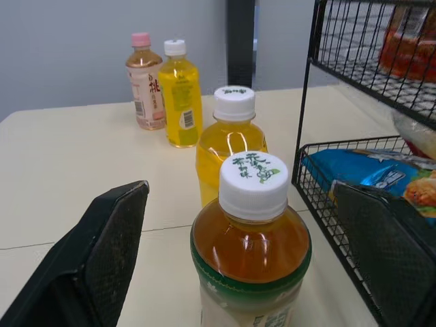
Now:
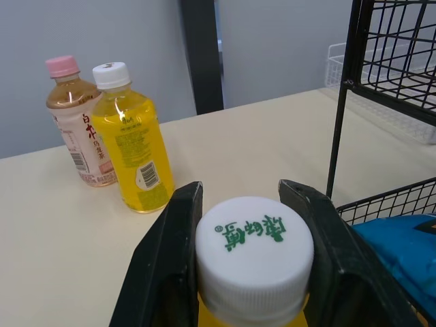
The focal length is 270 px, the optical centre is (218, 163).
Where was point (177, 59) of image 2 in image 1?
[218, 49]
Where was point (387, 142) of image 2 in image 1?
[372, 128]
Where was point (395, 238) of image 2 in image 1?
[331, 156]
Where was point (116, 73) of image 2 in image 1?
[178, 46]
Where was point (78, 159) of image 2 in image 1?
[139, 107]
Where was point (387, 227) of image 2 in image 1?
[330, 151]
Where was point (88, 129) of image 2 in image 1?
[150, 85]
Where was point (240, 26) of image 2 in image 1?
[274, 26]
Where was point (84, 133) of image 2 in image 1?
[147, 87]
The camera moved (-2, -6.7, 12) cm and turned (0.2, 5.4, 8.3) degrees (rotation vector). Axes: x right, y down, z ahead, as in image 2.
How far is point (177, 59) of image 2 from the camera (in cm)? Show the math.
Match in image 1: (218, 49)
Lens distortion: small
With the camera's turn undone = (218, 49) rotated by (-0.2, -5.4, -8.3) degrees = (176, 52)
Parallax in y = 52 - 59 = -7 px, too small to triangulate
Depth by eye ~ 59.1 cm
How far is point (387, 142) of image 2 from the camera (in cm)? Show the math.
Match in image 1: (372, 128)
Lens distortion: small
With the camera's turn undone = (372, 128) rotated by (-0.2, -5.4, -8.3) degrees = (334, 111)
Parallax in x = 334 - 387 = -53 px
Pixels from centre = 334 - 218 = 116 px
Depth = (focal length * move right - pixels from centre * move ahead) / parallax = (270 * (-2) - 116 * 12) / (-53) = (-540 - 1392) / (-53) = -1932 / (-53) = 36.5 cm
